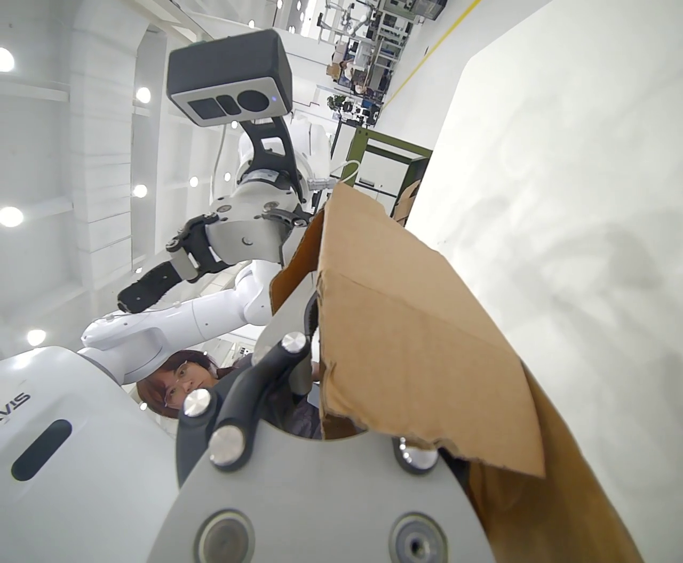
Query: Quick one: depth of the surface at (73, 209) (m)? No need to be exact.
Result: around 3.8 m
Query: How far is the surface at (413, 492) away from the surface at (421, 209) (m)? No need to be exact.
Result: around 0.6 m
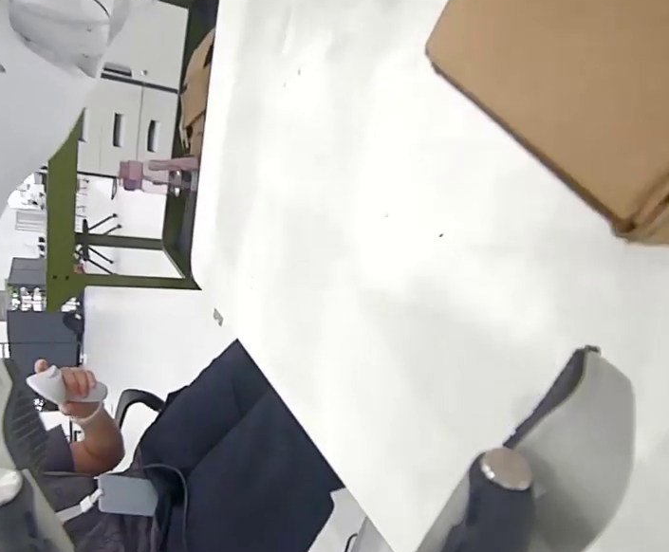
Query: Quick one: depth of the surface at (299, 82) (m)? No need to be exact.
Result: around 0.4 m
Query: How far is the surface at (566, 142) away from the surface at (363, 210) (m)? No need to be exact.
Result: around 0.2 m
